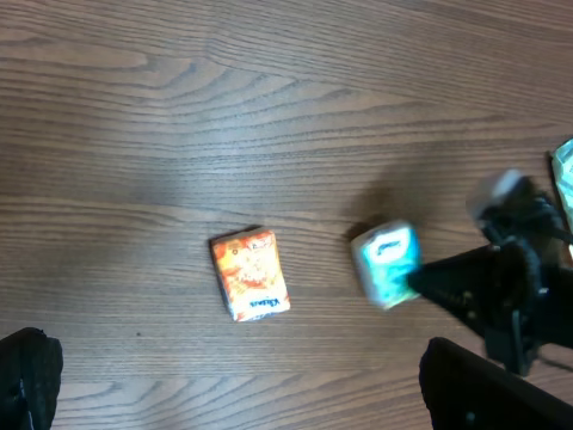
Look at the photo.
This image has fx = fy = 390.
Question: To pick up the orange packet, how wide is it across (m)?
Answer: 0.051 metres

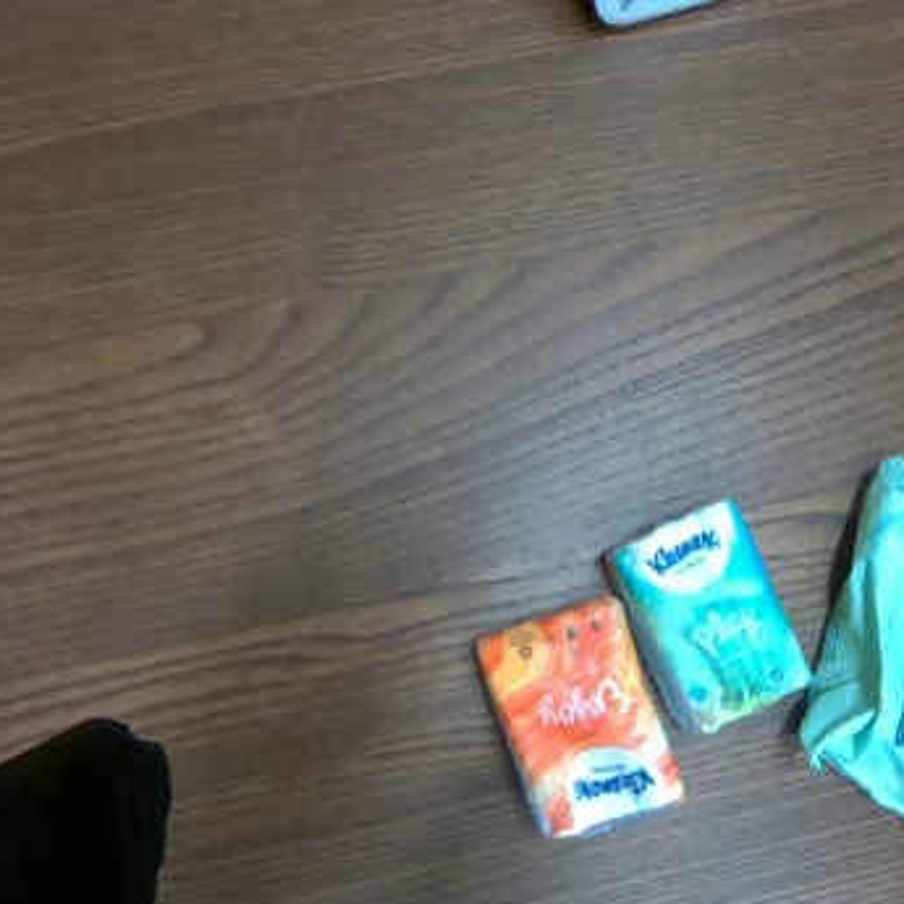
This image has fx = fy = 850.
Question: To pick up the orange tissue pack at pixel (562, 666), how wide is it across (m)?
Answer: 0.051 metres

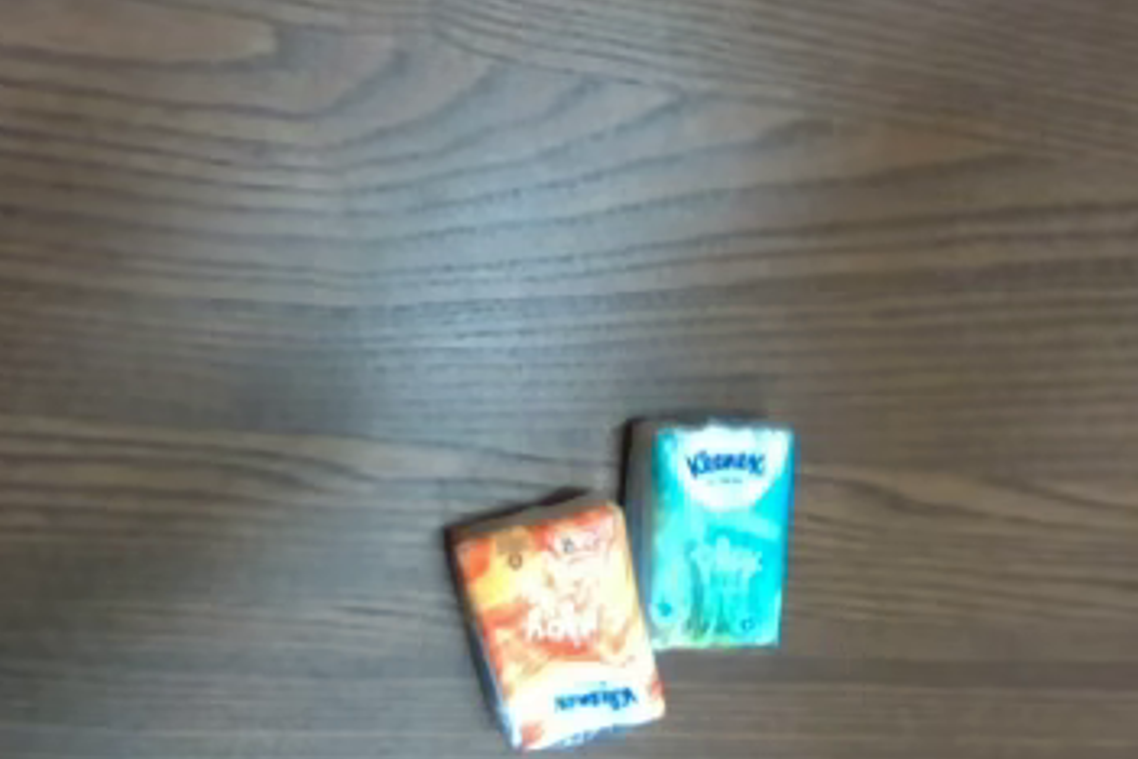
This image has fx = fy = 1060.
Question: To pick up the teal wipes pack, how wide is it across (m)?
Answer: 0.050 metres

